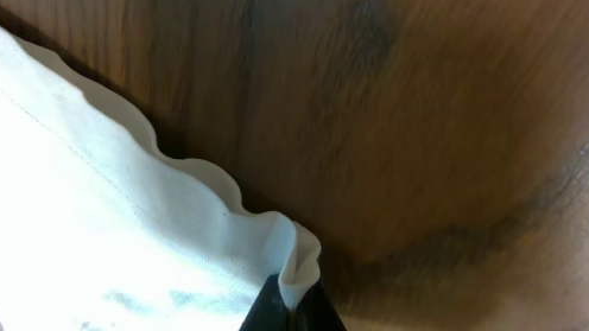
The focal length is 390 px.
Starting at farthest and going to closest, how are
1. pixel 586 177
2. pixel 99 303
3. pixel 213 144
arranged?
pixel 99 303, pixel 213 144, pixel 586 177

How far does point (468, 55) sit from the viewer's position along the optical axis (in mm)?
60

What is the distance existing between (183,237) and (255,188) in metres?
0.027

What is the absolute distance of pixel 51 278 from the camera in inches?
5.59

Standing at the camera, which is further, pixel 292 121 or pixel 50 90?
pixel 50 90

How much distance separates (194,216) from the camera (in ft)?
0.313

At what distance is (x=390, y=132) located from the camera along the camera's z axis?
2.77 inches

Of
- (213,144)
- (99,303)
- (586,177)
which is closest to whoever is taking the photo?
(586,177)

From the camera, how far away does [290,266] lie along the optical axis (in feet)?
0.281

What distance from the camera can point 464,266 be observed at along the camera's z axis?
75 mm

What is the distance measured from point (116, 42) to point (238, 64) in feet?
0.106

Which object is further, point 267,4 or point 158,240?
point 158,240

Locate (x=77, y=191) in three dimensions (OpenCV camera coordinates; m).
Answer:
(-0.063, 0.008, 0.111)

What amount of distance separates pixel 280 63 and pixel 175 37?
25 mm

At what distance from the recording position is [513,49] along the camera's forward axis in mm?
57

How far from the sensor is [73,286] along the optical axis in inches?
5.44

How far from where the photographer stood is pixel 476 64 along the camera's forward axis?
60mm

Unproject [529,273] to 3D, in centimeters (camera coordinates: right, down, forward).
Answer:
(4.3, 2.0, 7.0)

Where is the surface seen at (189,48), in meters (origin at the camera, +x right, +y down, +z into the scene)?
(-0.022, -0.025, 0.081)

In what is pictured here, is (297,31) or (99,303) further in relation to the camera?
(99,303)

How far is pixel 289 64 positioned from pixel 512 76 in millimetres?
38

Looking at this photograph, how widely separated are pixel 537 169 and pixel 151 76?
0.260ft
